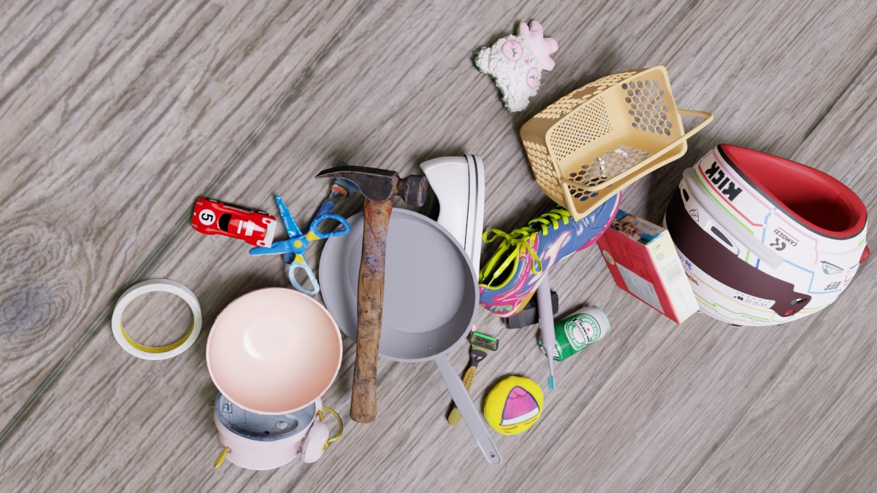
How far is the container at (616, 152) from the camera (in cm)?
77.1
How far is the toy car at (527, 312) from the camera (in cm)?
90.4
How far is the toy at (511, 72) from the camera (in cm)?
78.3
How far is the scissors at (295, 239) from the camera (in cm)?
74.0
